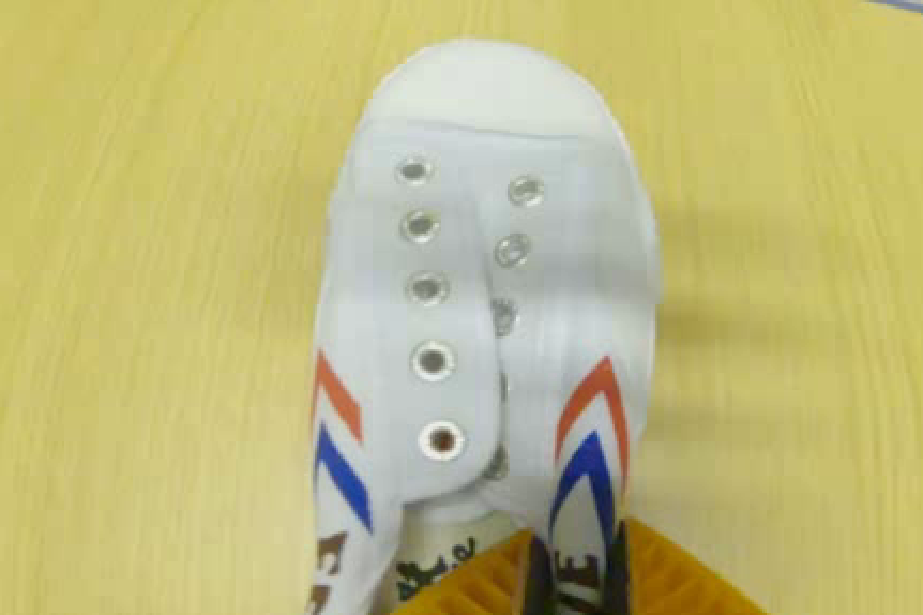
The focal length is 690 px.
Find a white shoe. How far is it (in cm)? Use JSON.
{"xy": [433, 491], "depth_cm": 13.3}
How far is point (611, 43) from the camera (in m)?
0.268
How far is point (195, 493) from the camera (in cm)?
16.3
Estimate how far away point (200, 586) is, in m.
0.149
